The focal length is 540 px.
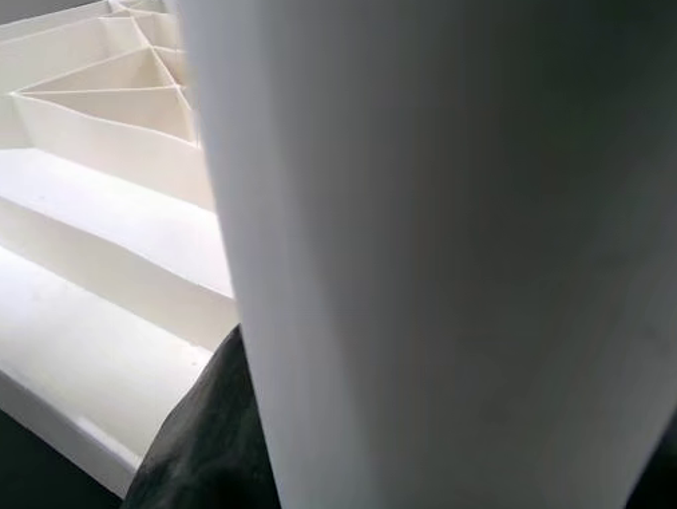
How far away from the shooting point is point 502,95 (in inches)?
1.72

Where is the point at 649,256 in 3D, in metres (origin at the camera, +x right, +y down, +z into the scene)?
(0.031, 0.000, 0.052)

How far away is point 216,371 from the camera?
68 mm

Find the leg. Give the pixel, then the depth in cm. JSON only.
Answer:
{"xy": [478, 206], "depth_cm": 4.9}

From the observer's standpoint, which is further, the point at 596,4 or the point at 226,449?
the point at 226,449

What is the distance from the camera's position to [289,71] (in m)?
0.049

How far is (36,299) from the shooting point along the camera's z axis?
0.215 m

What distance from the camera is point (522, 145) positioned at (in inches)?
1.79

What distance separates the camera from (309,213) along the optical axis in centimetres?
5.5

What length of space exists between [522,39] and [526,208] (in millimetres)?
15

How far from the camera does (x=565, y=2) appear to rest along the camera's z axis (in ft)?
0.130

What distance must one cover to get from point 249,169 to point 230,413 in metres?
0.028

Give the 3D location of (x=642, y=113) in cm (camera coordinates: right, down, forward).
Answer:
(2.6, -1.2, 4.4)

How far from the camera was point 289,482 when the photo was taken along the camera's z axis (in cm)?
6.2
